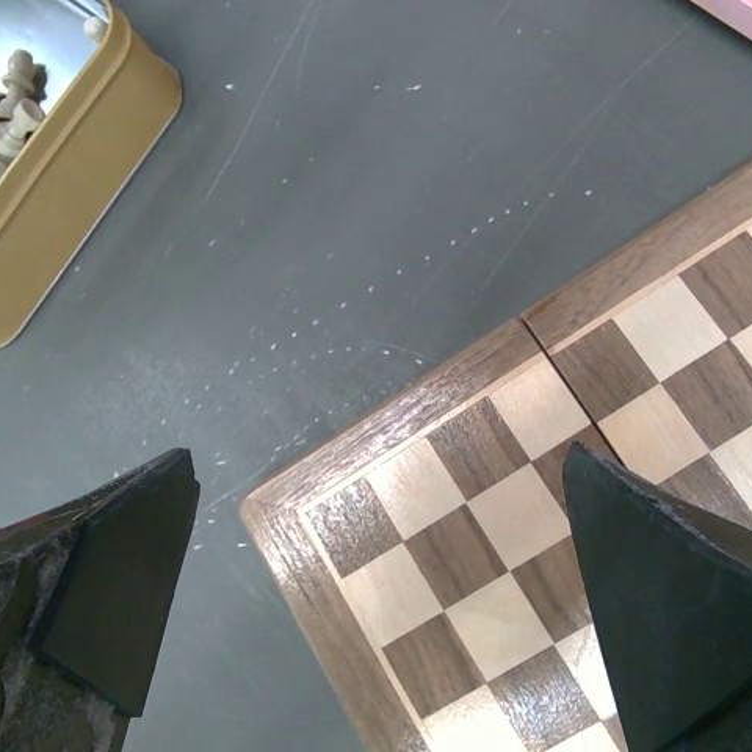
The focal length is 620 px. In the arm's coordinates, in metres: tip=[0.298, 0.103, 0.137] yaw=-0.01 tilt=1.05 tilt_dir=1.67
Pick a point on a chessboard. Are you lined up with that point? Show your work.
Chessboard: pixel (721, 356)
Where the gripper would land if lowered vertically: (431, 471)
Error right in the image: about 0.110 m
Error up in the image: about 0.042 m
Image right, in the arm's axes = (cos(yaw), sin(yaw)) = (cos(-0.01), sin(-0.01)) = (1.000, -0.010)
Image up, in the arm's axes = (-sin(yaw), cos(yaw)) = (0.010, 1.000)
Move = error right * image right + error up * image up = 0.110 * (1.000, -0.010) + 0.042 * (0.010, 1.000) = (0.110, 0.041) m
Goal = tip + move = (0.298, 0.103) + (0.110, 0.041) = (0.408, 0.144) m
Length of the move = sqrt(0.110^2 + 0.041^2) = 0.117 m
Lined up (within 0.02 m)? 0.117 >= 0.02, so no
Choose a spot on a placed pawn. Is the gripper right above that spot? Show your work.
Placed pawn: pixel (8, 137)
Where the gripper would land if lowered vertically: (431, 471)
Error right in the image: about -0.224 m
Error up in the image: about 0.174 m
Image right, in the arm's axes = (cos(yaw), sin(yaw)) = (cos(-0.01), sin(-0.01)) = (1.000, -0.010)
Image up, in the arm's axes = (-sin(yaw), cos(yaw)) = (0.010, 1.000)
Move = error right * image right + error up * image up = -0.224 * (1.000, -0.010) + 0.174 * (0.010, 1.000) = (-0.222, 0.176) m
Goal = tip + move = (0.298, 0.103) + (-0.222, 0.176) = (0.076, 0.279) m
Length of the move = sqrt((-0.222)^2 + 0.176^2) = 0.283 m
Lined up (within 0.02 m)? 0.283 >= 0.02, so no
